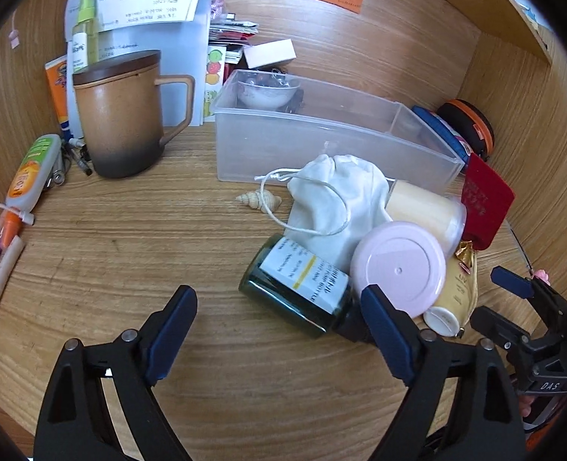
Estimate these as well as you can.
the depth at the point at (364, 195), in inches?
5.9 in

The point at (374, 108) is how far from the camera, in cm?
29.4 cm

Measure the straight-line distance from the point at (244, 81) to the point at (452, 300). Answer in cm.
33.6 cm

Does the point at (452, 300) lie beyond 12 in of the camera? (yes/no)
no

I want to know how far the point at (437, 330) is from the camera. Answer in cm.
13.9 cm

